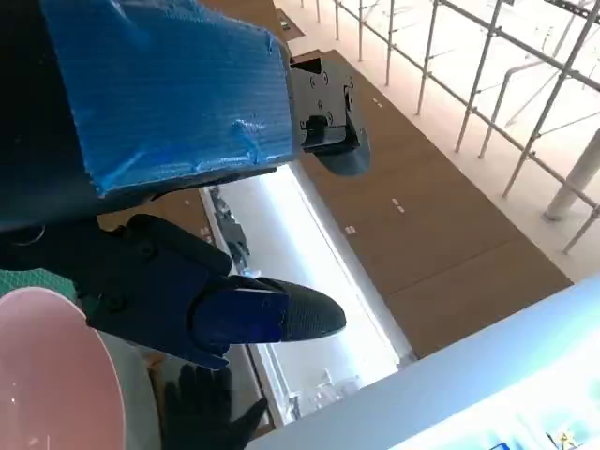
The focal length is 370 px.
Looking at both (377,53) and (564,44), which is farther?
(377,53)

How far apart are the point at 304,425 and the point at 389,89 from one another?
321.8 cm

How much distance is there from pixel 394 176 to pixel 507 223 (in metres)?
0.738

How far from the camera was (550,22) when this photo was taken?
7.979 feet

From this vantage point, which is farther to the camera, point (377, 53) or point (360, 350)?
point (377, 53)

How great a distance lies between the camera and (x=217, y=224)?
99.77 inches

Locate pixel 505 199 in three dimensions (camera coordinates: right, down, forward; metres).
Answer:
(1.464, -0.199, 2.584)

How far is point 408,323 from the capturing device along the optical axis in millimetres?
1882

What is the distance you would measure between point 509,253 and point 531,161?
1075mm

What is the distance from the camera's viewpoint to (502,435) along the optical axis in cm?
99.5

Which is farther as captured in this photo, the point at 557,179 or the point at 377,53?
the point at 377,53

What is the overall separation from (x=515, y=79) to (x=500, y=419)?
103.68 inches

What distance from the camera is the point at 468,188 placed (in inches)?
91.07

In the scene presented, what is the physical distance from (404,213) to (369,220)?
21.9cm

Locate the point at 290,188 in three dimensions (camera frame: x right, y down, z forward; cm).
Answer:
(-6.6, -29.2, 279.9)

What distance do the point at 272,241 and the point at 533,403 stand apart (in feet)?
5.976

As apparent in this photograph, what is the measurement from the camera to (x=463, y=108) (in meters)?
3.131

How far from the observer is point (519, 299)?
6.091ft

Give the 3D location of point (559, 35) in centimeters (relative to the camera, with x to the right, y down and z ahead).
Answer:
(171.9, -126.9, 240.4)

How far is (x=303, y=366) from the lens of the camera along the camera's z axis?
2.037m

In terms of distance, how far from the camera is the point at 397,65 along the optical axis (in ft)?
11.842
